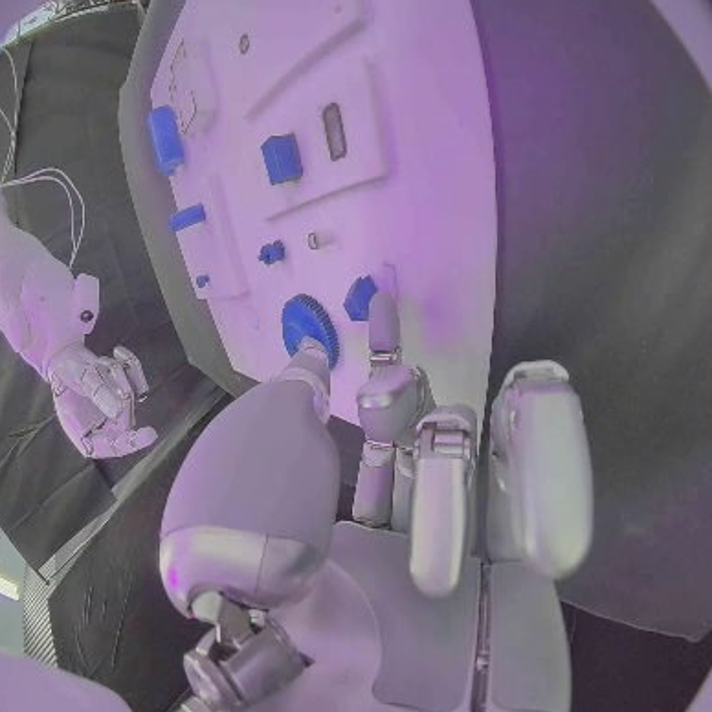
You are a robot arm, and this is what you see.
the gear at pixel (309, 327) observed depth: 19 centimetres
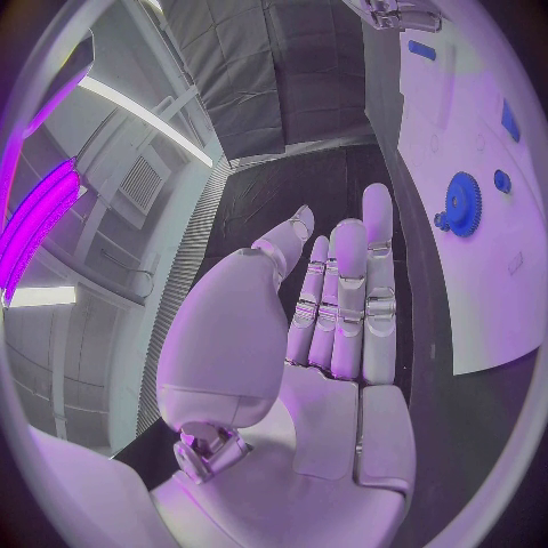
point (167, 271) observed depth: 127 centimetres
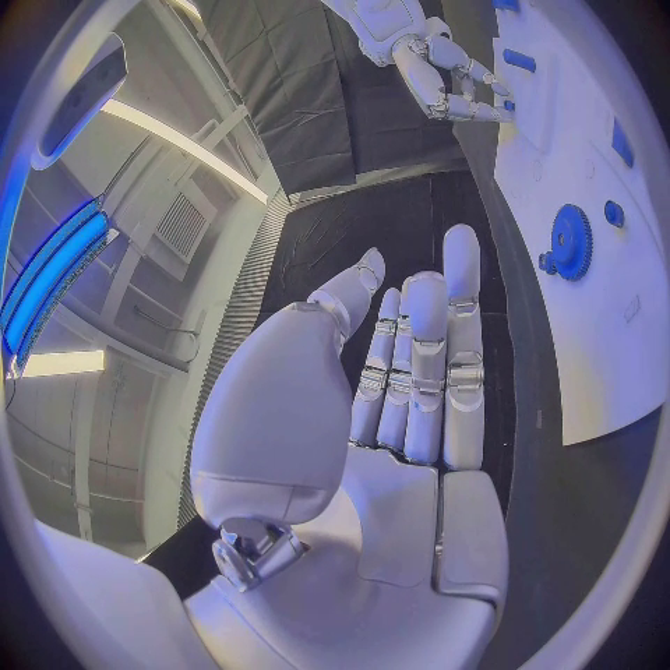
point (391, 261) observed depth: 85 centimetres
